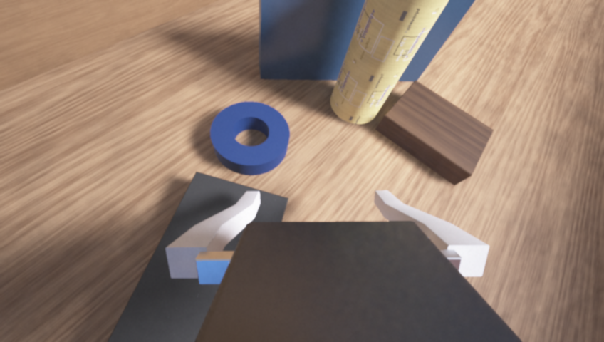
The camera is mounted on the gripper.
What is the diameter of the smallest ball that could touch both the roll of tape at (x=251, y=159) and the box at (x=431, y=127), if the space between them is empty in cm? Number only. 9.7
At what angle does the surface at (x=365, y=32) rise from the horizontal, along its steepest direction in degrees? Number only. 90
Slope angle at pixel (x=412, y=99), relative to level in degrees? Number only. 0
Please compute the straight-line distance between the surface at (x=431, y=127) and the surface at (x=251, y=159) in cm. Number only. 18.2
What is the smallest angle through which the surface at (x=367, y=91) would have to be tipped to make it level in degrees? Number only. 90
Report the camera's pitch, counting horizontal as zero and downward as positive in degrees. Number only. 61
